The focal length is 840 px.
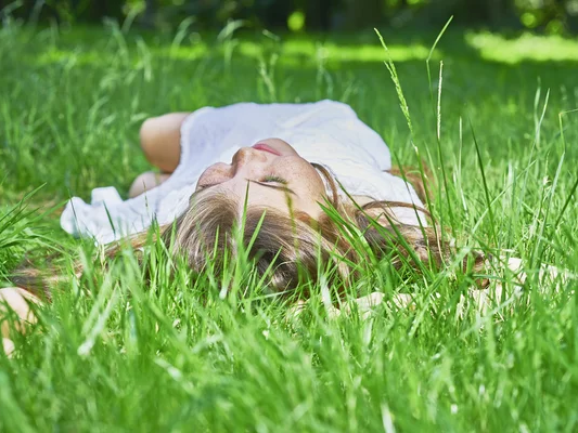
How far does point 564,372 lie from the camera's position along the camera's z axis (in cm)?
127

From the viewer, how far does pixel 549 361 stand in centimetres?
128

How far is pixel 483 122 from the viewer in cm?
407

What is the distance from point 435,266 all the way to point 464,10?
1438 centimetres

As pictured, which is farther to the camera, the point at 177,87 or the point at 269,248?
the point at 177,87

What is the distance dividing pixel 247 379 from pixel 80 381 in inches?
9.3

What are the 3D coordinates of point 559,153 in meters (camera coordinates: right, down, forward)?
(0.76, -0.18, 2.35)

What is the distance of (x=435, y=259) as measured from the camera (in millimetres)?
1898

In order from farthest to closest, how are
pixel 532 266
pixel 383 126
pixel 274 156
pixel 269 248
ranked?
pixel 383 126
pixel 274 156
pixel 269 248
pixel 532 266

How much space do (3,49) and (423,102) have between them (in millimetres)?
2253

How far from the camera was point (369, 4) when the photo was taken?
14.5 metres

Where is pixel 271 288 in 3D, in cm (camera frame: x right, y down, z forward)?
(-4, 16, 189)

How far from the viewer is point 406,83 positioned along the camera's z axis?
19.0ft

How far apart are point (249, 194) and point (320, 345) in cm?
82

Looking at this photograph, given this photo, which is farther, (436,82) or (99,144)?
(436,82)

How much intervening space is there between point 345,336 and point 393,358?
0.20 m

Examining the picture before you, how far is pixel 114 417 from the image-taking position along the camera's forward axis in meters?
1.14

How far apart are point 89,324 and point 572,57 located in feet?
29.6

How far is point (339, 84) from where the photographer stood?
4.51m

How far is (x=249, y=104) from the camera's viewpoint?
11.5ft

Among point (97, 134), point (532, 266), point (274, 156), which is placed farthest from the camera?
point (97, 134)

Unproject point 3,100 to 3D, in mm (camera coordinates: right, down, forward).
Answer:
(-1242, -508, 3672)

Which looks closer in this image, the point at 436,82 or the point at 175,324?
the point at 175,324
